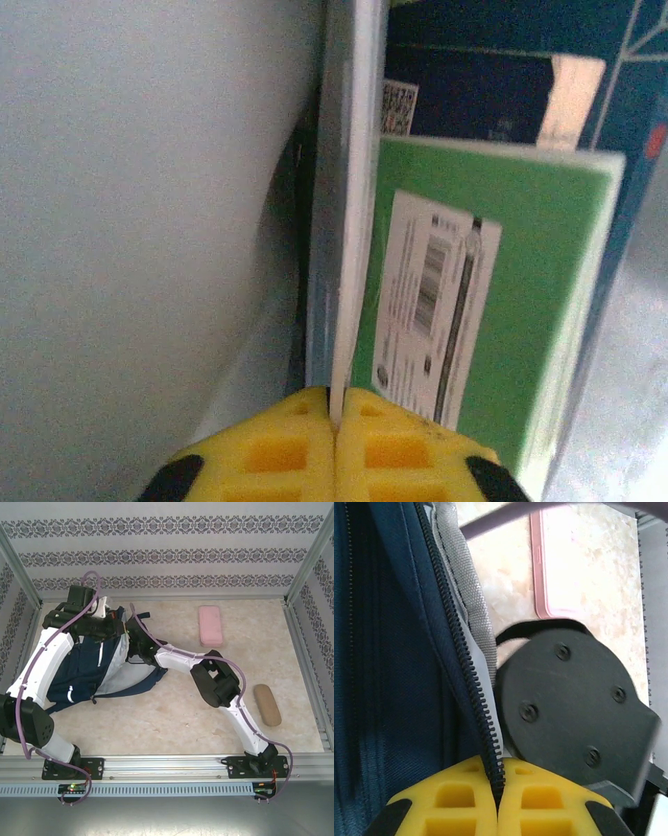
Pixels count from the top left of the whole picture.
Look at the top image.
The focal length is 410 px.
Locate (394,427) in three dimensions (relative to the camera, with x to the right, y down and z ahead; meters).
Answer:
(0.011, 0.030, 0.072)

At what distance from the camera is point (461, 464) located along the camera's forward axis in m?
0.060

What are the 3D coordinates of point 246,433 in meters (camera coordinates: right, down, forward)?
(-0.015, 0.031, 0.070)

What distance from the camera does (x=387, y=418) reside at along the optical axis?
0.076 metres

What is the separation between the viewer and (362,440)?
0.068m

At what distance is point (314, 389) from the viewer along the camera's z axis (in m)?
0.087

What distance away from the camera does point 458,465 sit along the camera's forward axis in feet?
0.197

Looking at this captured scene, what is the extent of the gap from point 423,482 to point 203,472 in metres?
0.032

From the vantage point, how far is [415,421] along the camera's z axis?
0.241 ft

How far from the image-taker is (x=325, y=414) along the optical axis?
77 mm

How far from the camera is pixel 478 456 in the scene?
2.46 inches

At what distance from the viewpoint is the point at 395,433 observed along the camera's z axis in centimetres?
7.0

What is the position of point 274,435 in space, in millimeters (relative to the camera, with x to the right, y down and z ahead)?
(-10, 31, 70)
